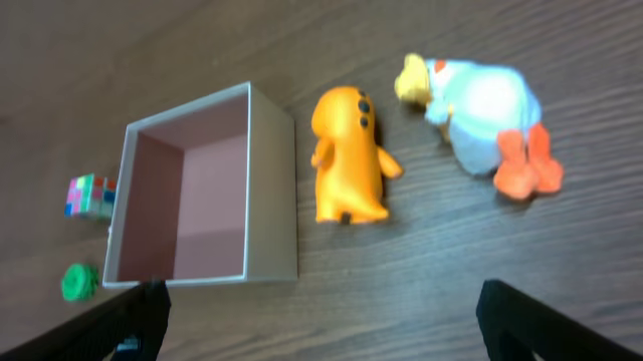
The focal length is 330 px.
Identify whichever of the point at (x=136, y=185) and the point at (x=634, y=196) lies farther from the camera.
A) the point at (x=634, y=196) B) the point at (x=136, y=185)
B) the point at (x=136, y=185)
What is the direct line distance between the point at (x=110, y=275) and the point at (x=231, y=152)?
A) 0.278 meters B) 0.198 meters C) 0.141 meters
B) 0.198 meters
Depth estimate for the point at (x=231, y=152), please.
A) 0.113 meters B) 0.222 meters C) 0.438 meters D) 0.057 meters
C) 0.438 meters
